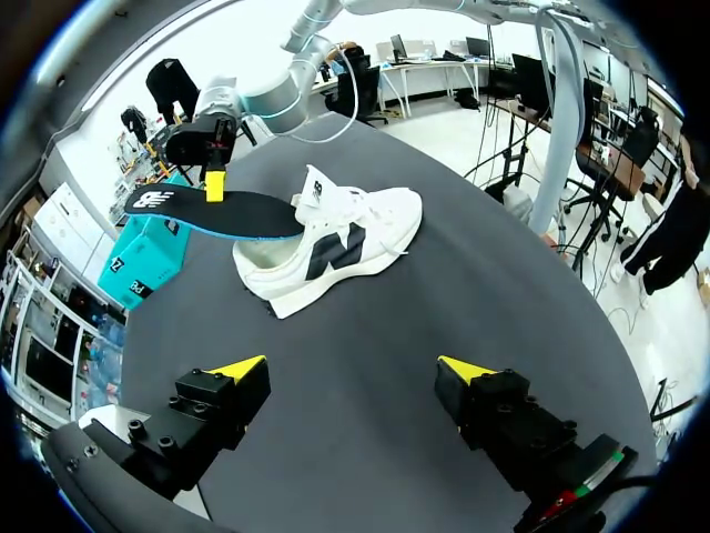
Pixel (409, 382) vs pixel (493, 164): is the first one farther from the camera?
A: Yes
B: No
B
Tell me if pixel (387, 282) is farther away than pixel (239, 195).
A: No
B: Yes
B
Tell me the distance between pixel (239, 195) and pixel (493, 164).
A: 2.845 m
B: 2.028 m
B
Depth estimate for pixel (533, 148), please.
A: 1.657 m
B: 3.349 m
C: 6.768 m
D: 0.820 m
A
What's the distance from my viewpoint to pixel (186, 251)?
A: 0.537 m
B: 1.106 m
A
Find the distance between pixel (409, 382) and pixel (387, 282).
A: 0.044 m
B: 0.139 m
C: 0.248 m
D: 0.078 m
B
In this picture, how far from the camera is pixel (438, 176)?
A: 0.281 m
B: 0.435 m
B
